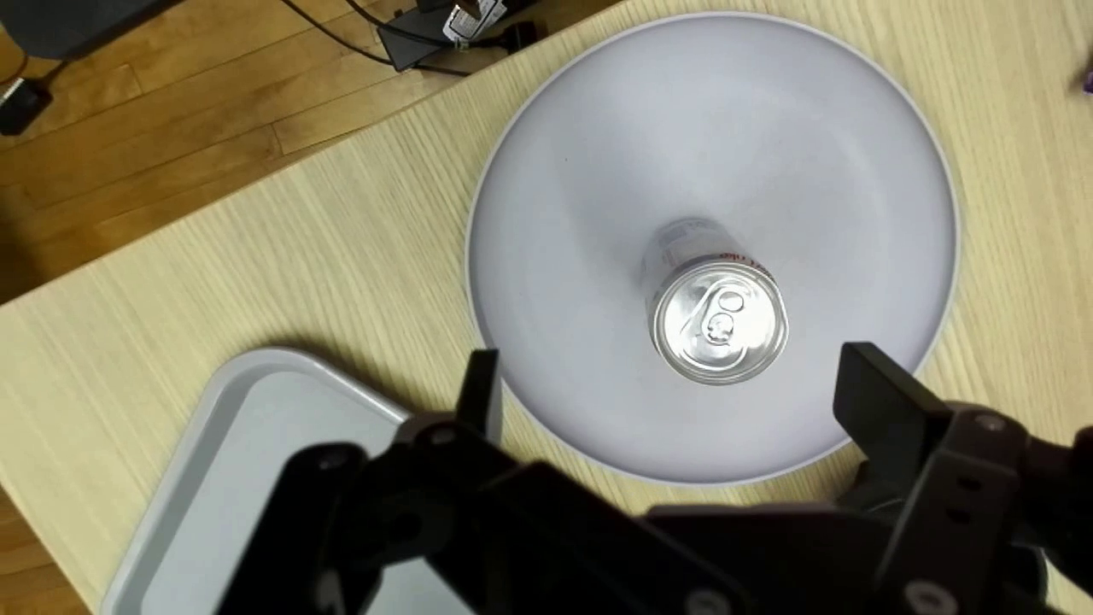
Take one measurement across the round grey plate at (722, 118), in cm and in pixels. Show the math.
Physical span ≈ 26.8 cm
Edge pixels: (541, 424), (879, 69)
Apparent span = sqrt((879 - 541)^2 + (424 - 69)^2) = 490 px
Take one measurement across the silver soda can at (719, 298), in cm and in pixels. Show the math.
Physical span ≈ 5.0 cm
Edge pixels: (648, 314), (776, 286)
Apparent span = sqrt((776 - 648)^2 + (314 - 286)^2) = 131 px
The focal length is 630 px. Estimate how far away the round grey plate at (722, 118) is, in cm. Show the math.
Distance from the camera = focal length * physical span / apparent span = 630 * 26.8 / 490 = 34.5 cm
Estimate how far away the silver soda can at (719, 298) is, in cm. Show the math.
Distance from the camera = focal length * physical span / apparent span = 630 * 5.0 / 131 = 24.0 cm
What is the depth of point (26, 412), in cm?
42.1
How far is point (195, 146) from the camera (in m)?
1.16
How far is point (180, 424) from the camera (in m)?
0.42
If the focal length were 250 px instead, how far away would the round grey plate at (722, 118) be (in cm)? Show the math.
Distance from the camera = focal length * physical span / apparent span = 250 * 26.8 / 490 = 13.7 cm
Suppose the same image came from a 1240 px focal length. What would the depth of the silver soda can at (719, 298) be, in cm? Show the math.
Distance from the camera = focal length * physical span / apparent span = 1240 * 5.0 / 131 = 47.3 cm
